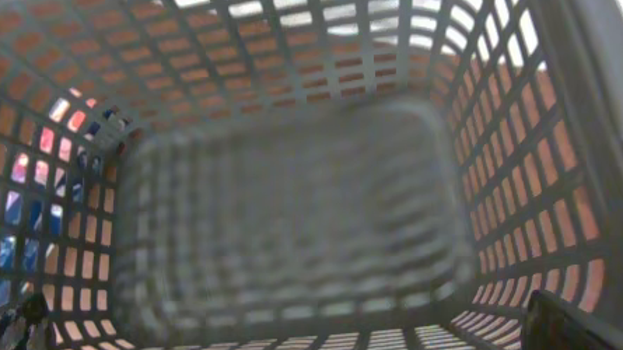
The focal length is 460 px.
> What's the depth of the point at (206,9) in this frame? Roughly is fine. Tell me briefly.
35 centimeters from the camera.
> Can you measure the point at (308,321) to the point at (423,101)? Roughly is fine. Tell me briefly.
25 centimeters or so.
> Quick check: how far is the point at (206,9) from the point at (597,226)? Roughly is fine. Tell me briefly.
roughly 30 centimeters
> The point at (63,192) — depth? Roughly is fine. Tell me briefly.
Depth: 42 centimeters.
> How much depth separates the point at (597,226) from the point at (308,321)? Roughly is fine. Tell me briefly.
Estimated 21 centimeters.
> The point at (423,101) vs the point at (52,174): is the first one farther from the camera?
yes
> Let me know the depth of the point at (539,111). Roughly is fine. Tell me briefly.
It's about 26 centimeters away.
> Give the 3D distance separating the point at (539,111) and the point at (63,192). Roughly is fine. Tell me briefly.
Somewhere around 40 centimeters.
